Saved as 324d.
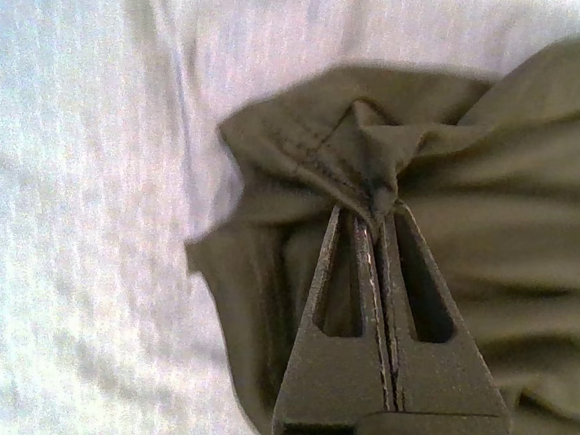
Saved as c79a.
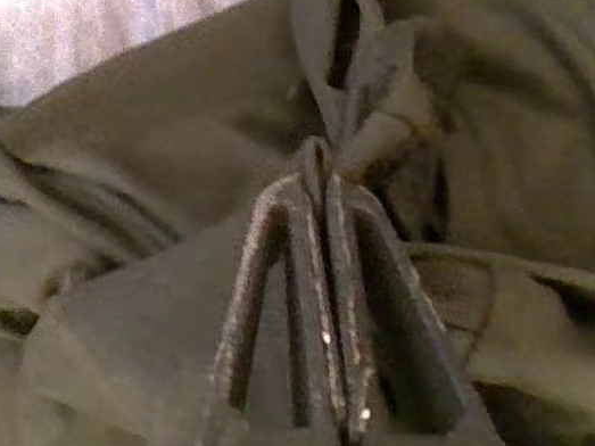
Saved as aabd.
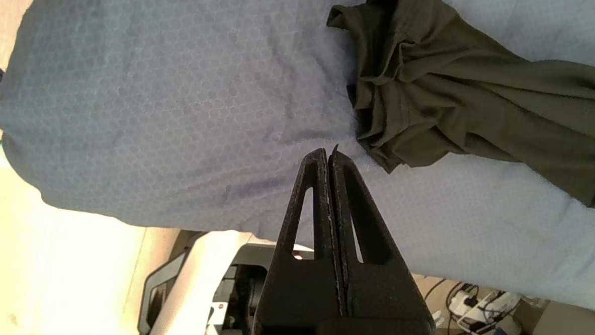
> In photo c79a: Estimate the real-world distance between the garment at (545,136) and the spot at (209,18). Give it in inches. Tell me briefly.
I get 3.9 inches.
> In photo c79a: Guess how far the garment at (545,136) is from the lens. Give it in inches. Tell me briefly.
7.8 inches from the camera.
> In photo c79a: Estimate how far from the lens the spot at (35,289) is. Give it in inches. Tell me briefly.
About 8.6 inches.
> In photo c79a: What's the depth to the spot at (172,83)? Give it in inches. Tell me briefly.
Close to 8.3 inches.
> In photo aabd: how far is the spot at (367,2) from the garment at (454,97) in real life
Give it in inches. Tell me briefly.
Around 4.3 inches.
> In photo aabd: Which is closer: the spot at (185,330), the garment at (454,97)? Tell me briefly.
The garment at (454,97) is closer to the camera.
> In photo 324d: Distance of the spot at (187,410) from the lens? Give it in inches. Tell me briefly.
Around 6.5 inches.
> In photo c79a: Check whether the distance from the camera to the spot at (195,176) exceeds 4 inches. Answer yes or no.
yes
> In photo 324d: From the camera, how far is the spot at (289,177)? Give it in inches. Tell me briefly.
5.6 inches from the camera.
